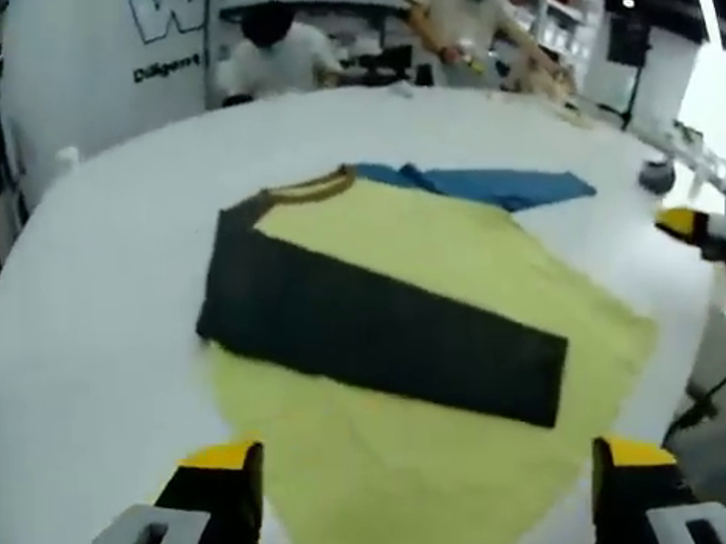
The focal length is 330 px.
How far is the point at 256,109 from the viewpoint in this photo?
2.848ft

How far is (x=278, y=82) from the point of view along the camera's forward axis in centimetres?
138.1

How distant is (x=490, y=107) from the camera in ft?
3.382

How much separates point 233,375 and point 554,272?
1.063 ft

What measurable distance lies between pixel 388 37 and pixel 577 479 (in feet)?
10.578

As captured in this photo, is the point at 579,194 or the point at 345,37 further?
the point at 345,37

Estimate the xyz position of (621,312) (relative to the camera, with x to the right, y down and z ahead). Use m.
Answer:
(0.267, 0.038, 0.266)

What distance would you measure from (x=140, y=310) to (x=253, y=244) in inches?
5.42

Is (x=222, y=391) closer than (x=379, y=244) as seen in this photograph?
Yes

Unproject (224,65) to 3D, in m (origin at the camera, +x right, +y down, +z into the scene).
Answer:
(-0.869, -1.207, 1.542)

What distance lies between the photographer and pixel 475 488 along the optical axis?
158 mm

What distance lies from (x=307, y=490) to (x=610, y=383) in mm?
246

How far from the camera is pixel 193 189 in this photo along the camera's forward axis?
456 millimetres

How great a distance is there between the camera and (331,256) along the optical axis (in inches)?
12.59

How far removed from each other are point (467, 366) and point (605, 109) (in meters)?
2.271

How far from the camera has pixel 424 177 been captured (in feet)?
1.484

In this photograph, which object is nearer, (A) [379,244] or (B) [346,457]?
(B) [346,457]

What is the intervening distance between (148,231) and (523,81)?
3.156 metres

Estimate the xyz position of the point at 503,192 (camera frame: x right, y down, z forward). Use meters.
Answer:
(0.202, -0.120, 0.445)

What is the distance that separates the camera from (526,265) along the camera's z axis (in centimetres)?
31.9

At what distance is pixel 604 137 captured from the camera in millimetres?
1037

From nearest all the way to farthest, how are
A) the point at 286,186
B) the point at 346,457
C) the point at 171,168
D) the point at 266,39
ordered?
1. the point at 346,457
2. the point at 286,186
3. the point at 171,168
4. the point at 266,39

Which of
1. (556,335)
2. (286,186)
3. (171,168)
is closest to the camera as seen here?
(556,335)
